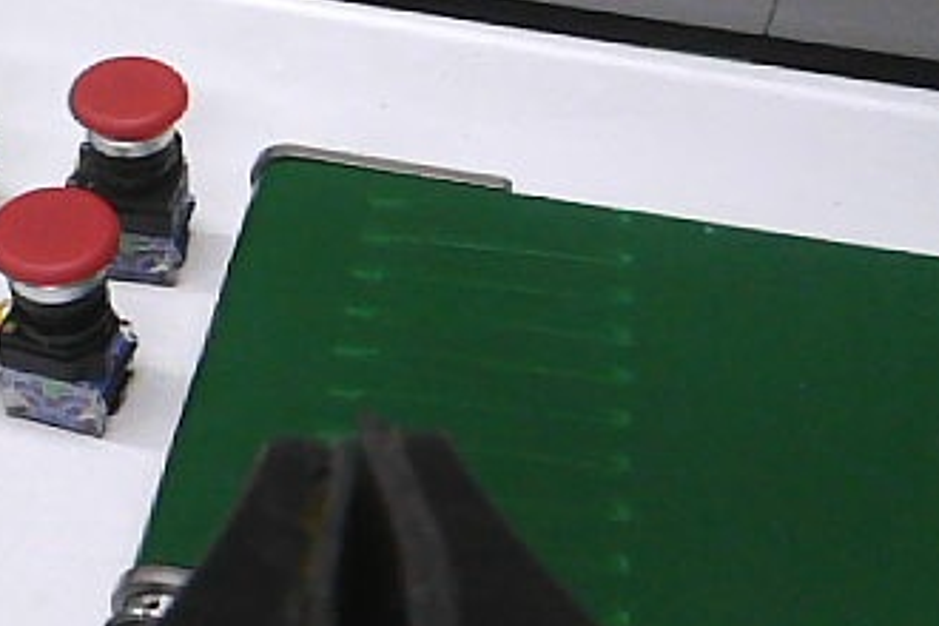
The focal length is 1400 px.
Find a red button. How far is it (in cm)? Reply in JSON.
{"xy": [126, 98], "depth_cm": 44.6}
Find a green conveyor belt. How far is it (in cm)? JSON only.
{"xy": [815, 462], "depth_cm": 36.7}
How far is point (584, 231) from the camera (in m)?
0.424
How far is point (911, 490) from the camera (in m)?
0.362
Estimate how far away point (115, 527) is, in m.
0.420
